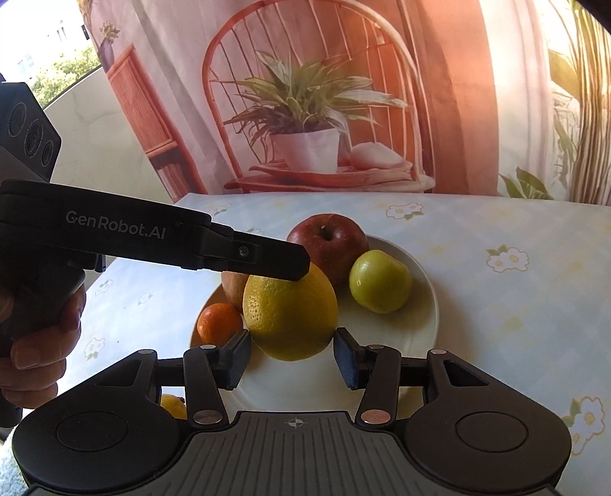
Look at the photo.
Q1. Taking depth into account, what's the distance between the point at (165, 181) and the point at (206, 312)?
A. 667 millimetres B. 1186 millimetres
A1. A

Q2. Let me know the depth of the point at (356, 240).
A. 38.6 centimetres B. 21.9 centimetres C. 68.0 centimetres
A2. B

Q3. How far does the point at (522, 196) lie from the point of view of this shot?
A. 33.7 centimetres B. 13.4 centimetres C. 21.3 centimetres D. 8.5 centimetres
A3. A

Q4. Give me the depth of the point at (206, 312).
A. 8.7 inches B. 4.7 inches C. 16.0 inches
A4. A

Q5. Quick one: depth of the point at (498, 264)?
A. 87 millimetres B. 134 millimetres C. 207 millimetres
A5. C

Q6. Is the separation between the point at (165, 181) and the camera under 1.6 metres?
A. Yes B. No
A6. A

